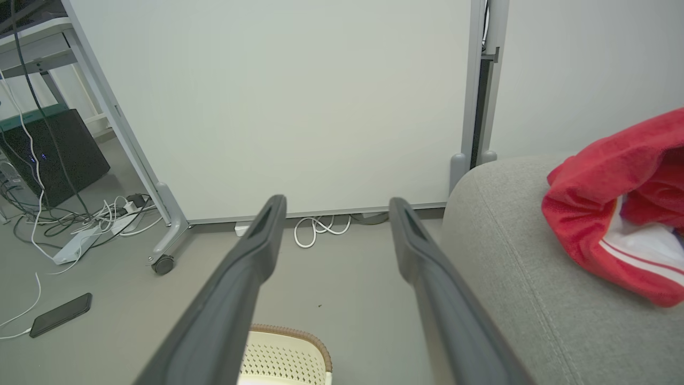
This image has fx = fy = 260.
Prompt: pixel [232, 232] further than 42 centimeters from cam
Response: Yes

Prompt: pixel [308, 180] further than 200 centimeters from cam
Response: No

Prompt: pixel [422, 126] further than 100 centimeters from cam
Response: No

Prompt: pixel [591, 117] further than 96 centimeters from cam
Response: No

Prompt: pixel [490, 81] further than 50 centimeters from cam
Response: Yes

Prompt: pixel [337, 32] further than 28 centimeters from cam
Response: Yes

